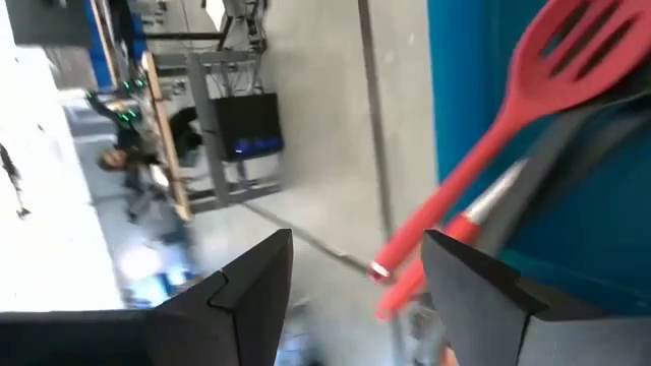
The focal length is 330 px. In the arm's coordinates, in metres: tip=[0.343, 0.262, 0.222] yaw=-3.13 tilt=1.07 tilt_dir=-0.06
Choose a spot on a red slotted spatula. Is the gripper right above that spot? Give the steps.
Red slotted spatula: pixel (550, 92)
Going straight down, the gripper lands at: (638, 169)
Gap right in the picture ≈ -0.033 m
Gap up in the picture ≈ 0.047 m
Picture right, in the arm's axes = (cos(yaw), sin(yaw)) = (cos(-3.13), sin(-3.13)) = (-1.000, -0.012)
Picture up, in the arm's axes = (-sin(yaw), cos(yaw)) = (0.012, -1.000)
Move = gap right * picture right + gap up * picture up = -0.033 * (-1.000, -0.012) + 0.047 * (0.012, -1.000) = (0.034, -0.047) m
New position = tip + move = (0.343, 0.262) + (0.034, -0.047) = (0.377, 0.215) m
Length of the move = sqrt(0.034^2 + (-0.047)^2) = 0.058 m
Lined up (within 0.02 m)? 0.058 >= 0.02, so no
